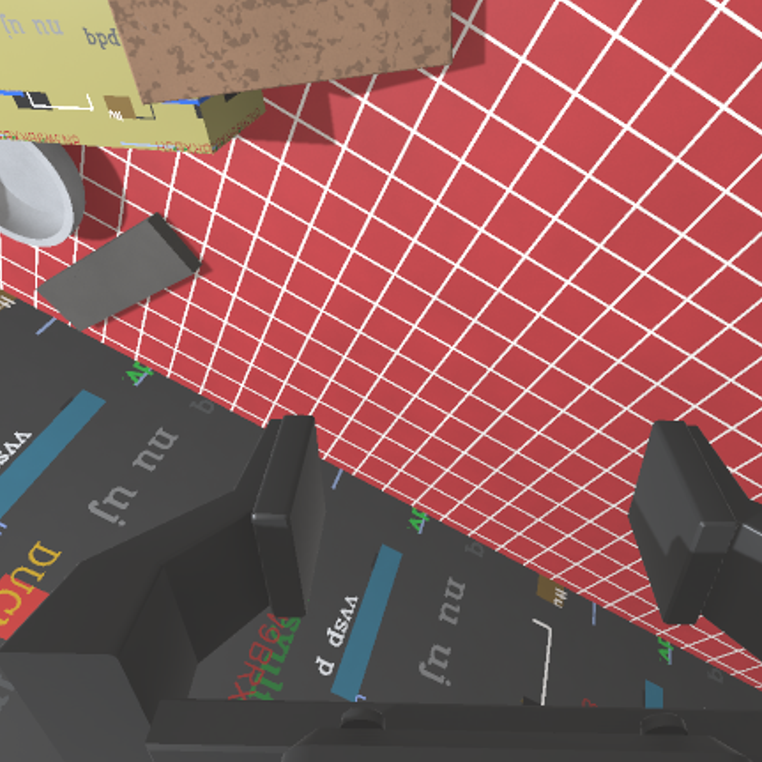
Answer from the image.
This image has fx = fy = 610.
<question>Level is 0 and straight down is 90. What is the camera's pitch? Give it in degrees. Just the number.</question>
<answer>42</answer>
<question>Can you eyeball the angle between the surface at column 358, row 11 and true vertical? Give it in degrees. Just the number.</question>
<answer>60</answer>
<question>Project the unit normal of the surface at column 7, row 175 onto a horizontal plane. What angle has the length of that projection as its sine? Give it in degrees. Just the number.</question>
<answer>2</answer>
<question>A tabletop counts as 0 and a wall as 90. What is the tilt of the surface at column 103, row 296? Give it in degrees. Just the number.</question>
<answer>0</answer>
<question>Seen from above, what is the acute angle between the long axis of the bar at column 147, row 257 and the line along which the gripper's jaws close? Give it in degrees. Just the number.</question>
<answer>32</answer>
